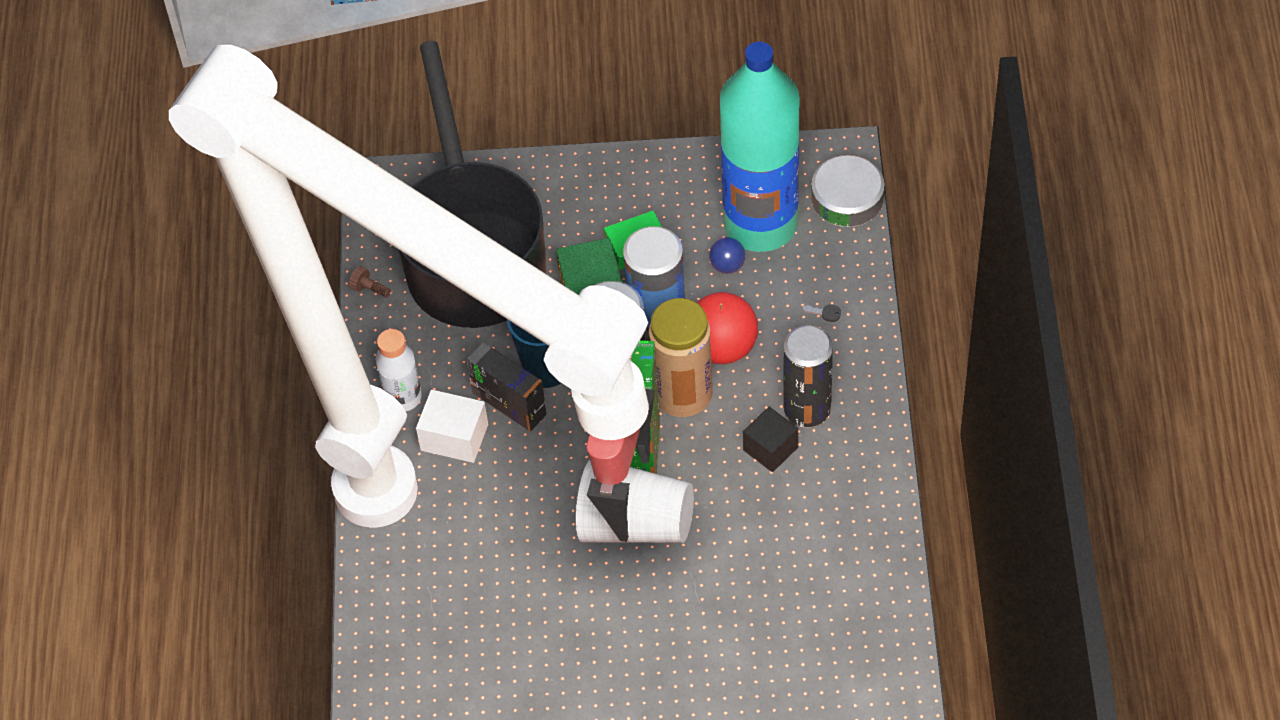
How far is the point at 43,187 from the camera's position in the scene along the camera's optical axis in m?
4.225

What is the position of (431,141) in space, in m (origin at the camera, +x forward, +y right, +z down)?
(4.242, -0.324, -0.339)

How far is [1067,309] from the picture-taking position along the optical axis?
402.1cm

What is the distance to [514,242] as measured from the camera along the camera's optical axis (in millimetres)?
3208

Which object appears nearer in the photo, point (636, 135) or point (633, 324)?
point (633, 324)

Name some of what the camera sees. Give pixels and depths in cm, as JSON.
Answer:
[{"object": "bottle", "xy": [398, 369], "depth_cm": 302.3}, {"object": "cup", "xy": [646, 510], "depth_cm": 274.0}]

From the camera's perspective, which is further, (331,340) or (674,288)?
(674,288)

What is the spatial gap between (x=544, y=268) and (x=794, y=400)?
35.5cm

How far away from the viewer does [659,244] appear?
10.016 ft

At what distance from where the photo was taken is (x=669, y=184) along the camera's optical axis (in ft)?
10.661

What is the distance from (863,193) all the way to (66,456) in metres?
1.376

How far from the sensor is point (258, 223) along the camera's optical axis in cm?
259.7

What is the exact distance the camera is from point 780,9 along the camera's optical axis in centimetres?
435.6

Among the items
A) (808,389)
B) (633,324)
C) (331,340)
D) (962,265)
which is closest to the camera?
(633,324)

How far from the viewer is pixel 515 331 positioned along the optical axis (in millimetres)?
3057

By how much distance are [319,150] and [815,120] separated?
1847 millimetres

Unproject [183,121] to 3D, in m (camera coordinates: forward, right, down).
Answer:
(2.478, -0.414, -0.216)

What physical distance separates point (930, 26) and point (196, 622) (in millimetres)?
1494
